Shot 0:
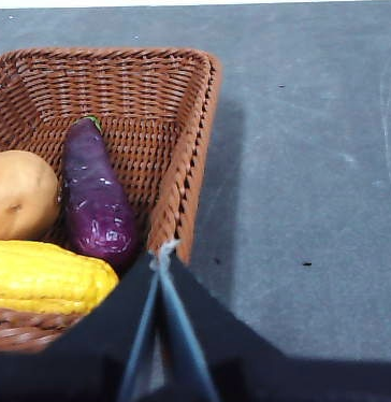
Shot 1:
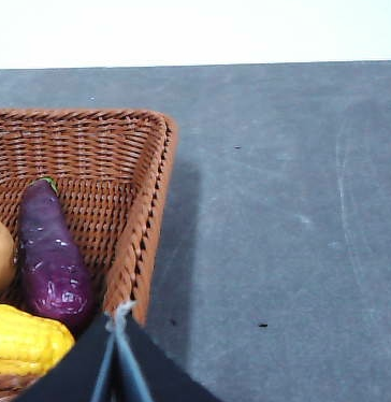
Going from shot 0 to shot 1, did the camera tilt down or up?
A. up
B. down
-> A.
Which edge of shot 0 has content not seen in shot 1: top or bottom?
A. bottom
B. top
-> A.
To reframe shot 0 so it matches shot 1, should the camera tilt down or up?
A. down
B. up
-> B.
